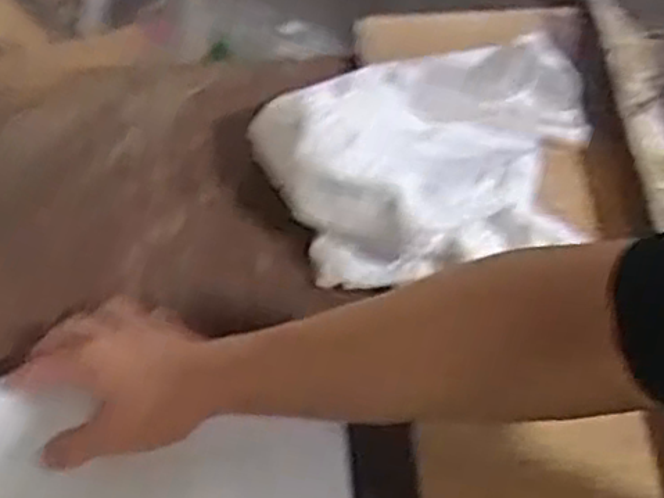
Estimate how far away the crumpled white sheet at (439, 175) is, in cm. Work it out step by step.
Edges: (253, 158), (583, 81)
Real size ~ 24.6 cm
Size in the image = sqrt((583 - 253)**2 + (158 - 81)**2) = 339 px
Focal length ~ 970 px
Depth = focal length * real size / size in the image = 970 * 24.6 / 339 = 70.4 cm
